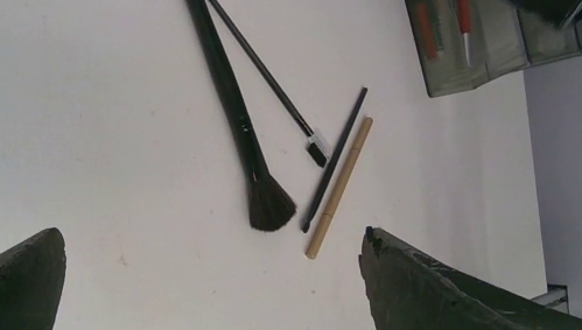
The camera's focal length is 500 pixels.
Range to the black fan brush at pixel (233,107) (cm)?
About 35.0 cm
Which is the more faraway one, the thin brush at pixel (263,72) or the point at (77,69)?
The thin brush at pixel (263,72)
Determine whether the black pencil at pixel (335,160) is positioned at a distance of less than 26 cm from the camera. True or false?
False
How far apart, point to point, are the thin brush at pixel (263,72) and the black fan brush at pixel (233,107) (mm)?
About 49 mm
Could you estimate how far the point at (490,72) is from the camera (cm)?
About 65.1 cm
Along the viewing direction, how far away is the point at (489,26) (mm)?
About 646 mm
